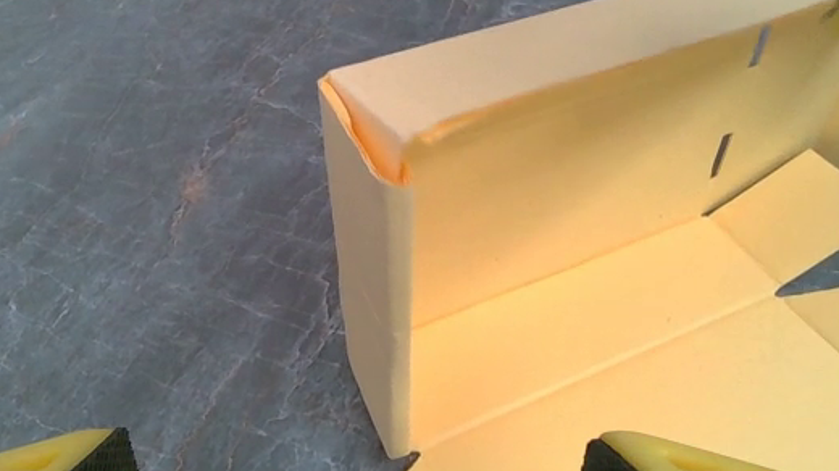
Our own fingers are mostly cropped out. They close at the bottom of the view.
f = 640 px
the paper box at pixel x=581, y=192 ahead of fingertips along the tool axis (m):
0.113
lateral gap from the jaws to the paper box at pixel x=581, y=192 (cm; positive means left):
-6.9
